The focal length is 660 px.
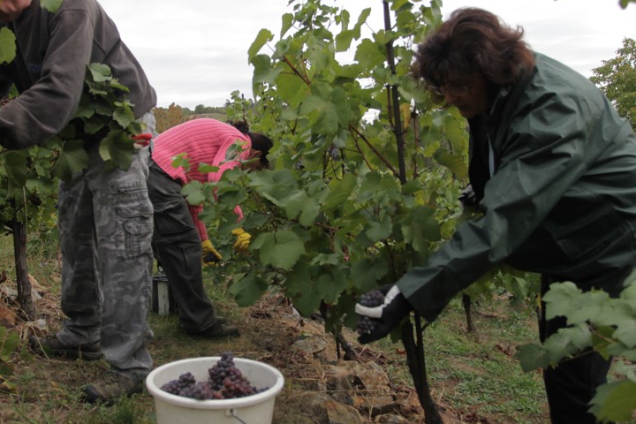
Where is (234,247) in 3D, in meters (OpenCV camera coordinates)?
(-0.52, 0.22, 4.13)

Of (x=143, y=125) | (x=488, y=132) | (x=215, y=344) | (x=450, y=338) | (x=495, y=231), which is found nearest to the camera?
(x=495, y=231)

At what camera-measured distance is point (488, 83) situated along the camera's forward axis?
2.43 meters

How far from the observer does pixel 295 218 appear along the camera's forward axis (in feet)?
8.56

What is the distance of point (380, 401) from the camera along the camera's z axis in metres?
3.31

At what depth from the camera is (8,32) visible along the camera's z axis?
82.6 inches

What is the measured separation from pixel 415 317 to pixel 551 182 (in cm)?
80

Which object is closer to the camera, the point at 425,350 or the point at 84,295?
the point at 84,295

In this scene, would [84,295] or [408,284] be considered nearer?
[408,284]

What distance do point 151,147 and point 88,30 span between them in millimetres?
972

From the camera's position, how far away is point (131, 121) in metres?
2.95

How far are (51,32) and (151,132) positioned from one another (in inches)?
28.2

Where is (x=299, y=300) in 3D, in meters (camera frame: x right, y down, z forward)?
(-0.08, 0.35, 2.59)

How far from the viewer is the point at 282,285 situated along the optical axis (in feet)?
11.2

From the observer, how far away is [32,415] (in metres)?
2.79

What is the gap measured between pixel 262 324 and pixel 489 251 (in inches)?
127

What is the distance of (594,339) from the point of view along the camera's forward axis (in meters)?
1.61

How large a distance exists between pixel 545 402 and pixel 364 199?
90.9 inches

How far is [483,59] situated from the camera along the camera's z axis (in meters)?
2.30

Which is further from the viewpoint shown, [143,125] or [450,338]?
[450,338]

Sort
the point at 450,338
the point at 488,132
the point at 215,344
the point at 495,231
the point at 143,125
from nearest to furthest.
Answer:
the point at 495,231 < the point at 488,132 < the point at 143,125 < the point at 215,344 < the point at 450,338

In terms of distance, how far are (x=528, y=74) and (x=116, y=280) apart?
6.46 ft

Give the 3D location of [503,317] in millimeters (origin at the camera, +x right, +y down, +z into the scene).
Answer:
(1781, 1010, 6461)
